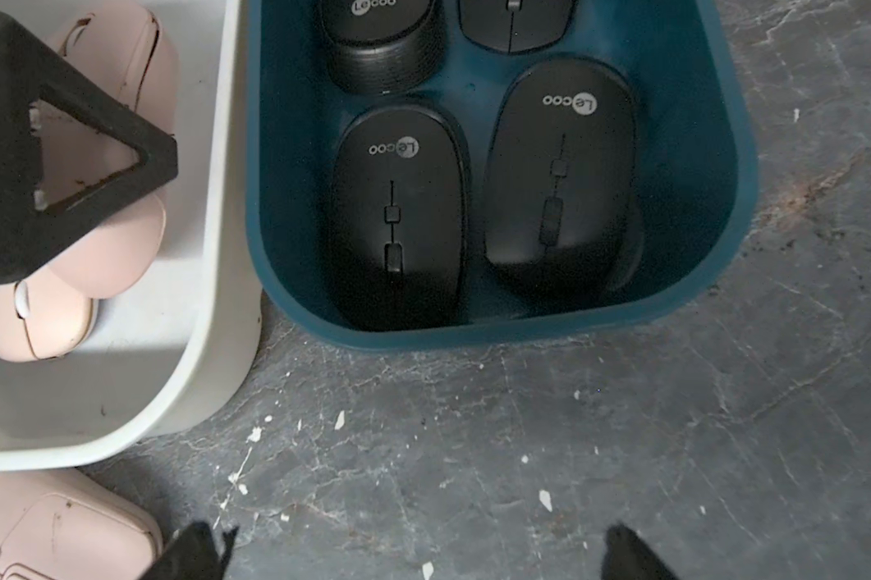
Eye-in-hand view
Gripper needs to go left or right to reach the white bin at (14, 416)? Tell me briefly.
Should be left.

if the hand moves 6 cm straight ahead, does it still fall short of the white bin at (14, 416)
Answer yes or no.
yes

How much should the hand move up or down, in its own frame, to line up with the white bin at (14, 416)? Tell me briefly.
Go 8.9 cm down.

